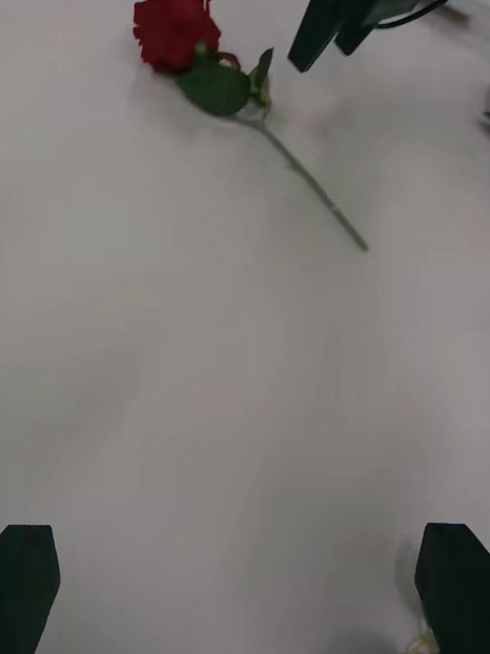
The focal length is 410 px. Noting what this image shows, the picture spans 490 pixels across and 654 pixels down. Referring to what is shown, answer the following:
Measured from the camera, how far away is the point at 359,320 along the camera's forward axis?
1.193ft

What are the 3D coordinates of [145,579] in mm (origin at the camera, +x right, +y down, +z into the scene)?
(-62, 159, 253)

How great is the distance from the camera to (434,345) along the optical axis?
374 mm

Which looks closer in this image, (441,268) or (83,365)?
(83,365)

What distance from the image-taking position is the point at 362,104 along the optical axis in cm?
47.4

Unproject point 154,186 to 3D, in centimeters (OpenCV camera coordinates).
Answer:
(-8.0, -12.4, 36.3)

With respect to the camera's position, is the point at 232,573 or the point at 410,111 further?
the point at 410,111

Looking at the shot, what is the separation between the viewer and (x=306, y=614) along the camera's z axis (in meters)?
0.268

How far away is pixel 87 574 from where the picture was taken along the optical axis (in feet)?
0.810

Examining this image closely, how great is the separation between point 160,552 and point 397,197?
393mm

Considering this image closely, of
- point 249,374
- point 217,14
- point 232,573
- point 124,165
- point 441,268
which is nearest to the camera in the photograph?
point 232,573

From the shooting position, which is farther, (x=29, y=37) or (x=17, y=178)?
(x=29, y=37)

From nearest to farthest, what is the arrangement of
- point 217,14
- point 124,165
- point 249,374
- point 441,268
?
point 249,374 < point 124,165 < point 441,268 < point 217,14

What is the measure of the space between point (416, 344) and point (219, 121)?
287mm

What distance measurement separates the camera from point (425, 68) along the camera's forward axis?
532mm

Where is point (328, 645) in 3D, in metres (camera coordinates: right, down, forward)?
(0.055, 0.208, 0.265)

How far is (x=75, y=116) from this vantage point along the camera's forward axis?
14.59 inches

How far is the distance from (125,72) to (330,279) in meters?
0.288

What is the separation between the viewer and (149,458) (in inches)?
11.02

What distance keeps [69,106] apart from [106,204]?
0.111 m

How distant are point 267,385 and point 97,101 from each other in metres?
0.307

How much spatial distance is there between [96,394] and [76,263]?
0.347ft

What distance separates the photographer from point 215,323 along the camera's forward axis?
0.329 m
